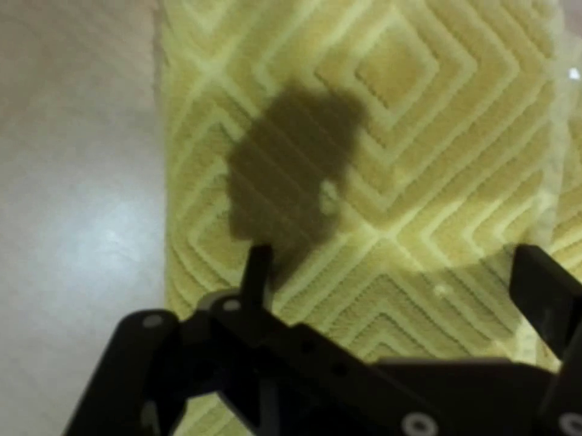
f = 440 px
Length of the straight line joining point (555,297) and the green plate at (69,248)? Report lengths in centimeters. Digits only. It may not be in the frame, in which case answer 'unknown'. unknown
What's the camera's distance to the towel at (393,114)? Report lengths in centimeters. Digits only. It may not be in the frame, in which case answer 'unknown'. 14.4
Between point (65,332) and point (173,51), what's closest to the camera? point (173,51)
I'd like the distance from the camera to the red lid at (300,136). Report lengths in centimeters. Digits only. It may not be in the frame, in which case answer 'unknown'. unknown
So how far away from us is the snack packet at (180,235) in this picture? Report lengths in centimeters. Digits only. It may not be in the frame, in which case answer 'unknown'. unknown
